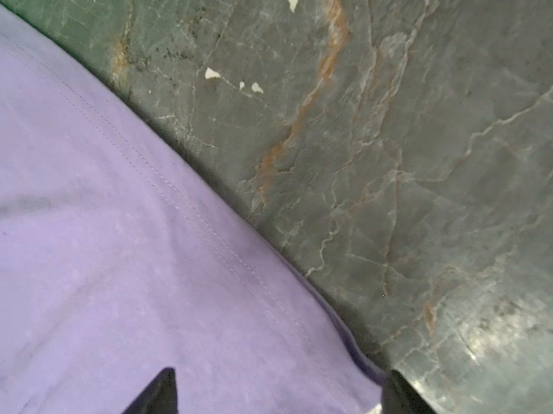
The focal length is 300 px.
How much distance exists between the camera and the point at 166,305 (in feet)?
0.507

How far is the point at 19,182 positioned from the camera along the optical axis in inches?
7.28

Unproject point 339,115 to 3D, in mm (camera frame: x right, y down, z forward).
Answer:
(26, -36, 125)

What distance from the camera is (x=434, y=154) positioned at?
114 millimetres

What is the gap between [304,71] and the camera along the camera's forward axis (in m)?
0.129

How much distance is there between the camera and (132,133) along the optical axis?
0.153 meters

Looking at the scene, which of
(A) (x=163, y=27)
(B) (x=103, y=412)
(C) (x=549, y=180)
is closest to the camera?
(C) (x=549, y=180)

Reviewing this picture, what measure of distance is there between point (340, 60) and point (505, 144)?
0.068 meters

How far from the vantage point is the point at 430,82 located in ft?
0.373

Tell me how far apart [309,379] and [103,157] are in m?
0.147

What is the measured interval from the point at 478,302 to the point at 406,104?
0.248 ft

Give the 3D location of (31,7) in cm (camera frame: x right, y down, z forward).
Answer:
(-14.3, -10.9, 17.9)

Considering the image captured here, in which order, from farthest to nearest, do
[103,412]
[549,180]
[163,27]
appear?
1. [103,412]
2. [163,27]
3. [549,180]

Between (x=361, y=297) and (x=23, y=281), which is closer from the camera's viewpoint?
(x=361, y=297)

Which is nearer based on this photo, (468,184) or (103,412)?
(468,184)

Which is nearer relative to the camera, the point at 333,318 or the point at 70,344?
the point at 333,318

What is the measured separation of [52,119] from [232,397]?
17.4cm

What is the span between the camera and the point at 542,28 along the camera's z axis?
102 mm

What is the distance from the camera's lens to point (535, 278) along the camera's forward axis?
0.346ft

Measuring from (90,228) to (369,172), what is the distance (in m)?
0.150

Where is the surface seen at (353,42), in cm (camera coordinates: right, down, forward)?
(3.1, -6.2, 12.2)

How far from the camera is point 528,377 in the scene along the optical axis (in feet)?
0.352

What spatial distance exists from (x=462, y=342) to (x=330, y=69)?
0.114m
